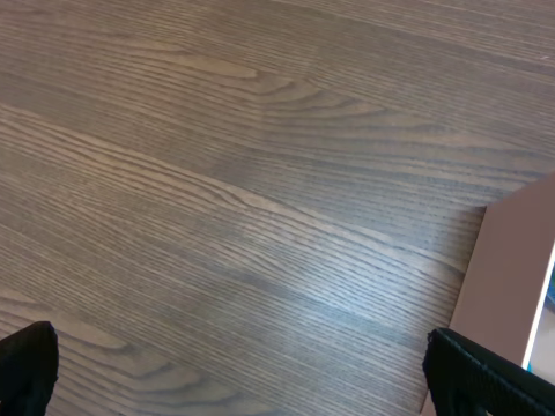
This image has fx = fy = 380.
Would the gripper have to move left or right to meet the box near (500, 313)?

That's right.

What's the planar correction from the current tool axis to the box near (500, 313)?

Move the gripper 0.164 m right and 0.093 m down.

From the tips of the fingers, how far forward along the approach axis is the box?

It's 0.115 m.

